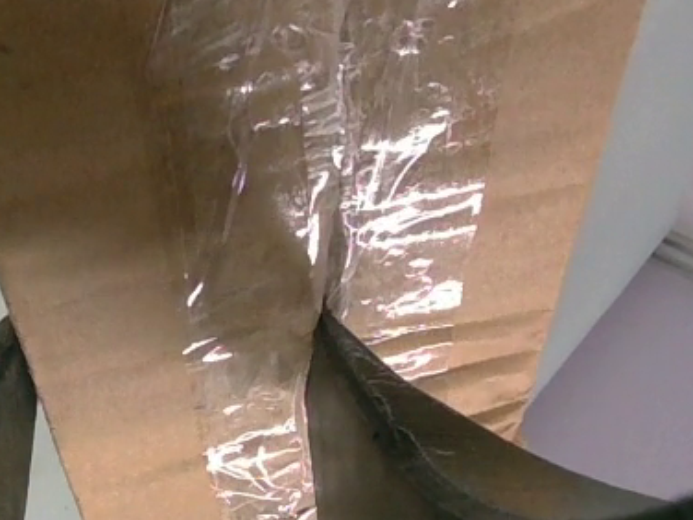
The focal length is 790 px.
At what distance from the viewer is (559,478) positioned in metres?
0.082

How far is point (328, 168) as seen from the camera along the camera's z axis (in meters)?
0.117

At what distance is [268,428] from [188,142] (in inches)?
2.61

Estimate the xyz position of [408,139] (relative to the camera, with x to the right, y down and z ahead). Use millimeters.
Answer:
(8, -18, 120)

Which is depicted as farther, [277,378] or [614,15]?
[277,378]

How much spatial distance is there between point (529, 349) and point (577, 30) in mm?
69

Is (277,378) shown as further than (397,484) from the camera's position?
Yes

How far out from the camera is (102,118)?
9.6 cm

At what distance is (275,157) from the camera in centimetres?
11.1

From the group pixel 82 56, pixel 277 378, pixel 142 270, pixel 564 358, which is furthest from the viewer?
pixel 564 358

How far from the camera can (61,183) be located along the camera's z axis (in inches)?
3.90

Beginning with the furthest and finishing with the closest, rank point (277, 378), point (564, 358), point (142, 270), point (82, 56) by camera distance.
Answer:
point (564, 358) > point (277, 378) > point (142, 270) > point (82, 56)

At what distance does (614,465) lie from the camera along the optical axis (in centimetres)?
85.8

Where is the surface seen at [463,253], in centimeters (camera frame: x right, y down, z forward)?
(1.9, -0.1, 14.1)

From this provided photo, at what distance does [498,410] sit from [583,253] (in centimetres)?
53.3

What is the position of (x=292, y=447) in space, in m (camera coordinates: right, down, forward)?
(-0.011, 0.037, 0.157)

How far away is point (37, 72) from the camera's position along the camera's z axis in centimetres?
8.8

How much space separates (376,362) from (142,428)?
44mm

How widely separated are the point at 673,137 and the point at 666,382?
0.997 feet

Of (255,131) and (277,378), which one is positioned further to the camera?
(277,378)

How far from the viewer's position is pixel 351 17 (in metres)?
0.103

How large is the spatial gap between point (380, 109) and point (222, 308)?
1.54 inches

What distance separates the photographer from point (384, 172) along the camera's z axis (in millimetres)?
122
